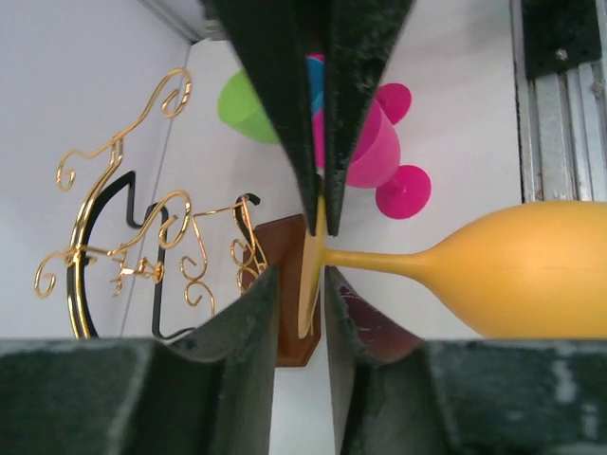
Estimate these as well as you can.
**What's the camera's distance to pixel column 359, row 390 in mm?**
about 68 millimetres

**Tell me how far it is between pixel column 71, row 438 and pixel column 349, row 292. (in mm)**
about 88 millimetres

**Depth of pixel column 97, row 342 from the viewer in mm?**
about 35 millimetres

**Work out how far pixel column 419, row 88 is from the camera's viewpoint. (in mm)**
about 514 millimetres

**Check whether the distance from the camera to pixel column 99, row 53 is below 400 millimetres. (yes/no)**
no

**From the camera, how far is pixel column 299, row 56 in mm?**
about 100 millimetres

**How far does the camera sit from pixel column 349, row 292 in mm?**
about 111 millimetres

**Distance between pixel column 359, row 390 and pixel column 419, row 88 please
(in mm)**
about 521 millimetres

